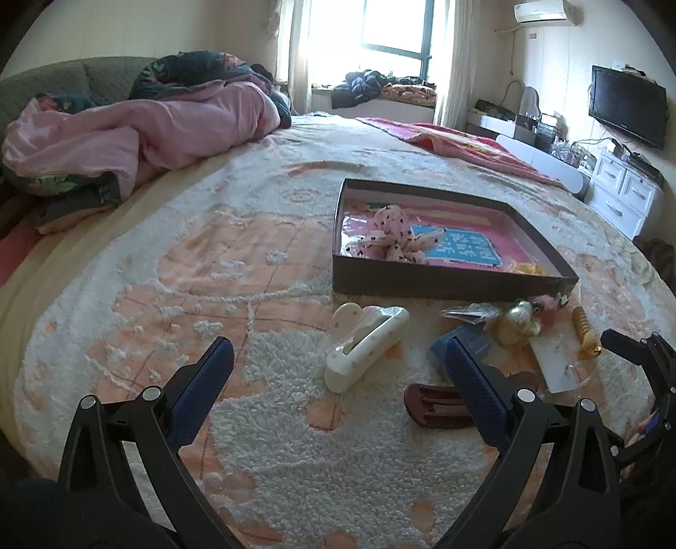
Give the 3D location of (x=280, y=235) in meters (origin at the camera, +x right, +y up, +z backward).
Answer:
(-0.070, 0.042, -0.315)

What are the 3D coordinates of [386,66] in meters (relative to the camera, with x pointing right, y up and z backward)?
(0.623, 2.542, -2.504)

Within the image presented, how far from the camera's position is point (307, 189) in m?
0.45

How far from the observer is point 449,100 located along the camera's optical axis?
7.164 ft

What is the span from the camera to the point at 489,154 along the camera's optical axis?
2.951 ft

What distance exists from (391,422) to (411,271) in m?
0.13

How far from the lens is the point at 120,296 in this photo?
0.648ft

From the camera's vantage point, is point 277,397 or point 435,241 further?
point 435,241

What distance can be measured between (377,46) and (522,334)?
3.59 metres

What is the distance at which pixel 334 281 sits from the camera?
9.11 inches

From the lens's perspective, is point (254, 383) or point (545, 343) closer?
point (254, 383)

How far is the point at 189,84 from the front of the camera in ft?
2.63

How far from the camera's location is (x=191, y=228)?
314 mm

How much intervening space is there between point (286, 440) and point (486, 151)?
122.5 cm

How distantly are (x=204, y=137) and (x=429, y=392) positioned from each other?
2.346ft

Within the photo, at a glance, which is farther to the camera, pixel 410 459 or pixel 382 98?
pixel 382 98

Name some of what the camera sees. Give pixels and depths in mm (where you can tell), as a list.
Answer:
- white dresser (625, 194)
- pink spotted scrunchie (391, 236): 263 mm
- yellow spiral tie (585, 331)
- dark box (448, 281): 220 mm
- TV (629, 105)

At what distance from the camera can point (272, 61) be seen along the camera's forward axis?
1.94 metres
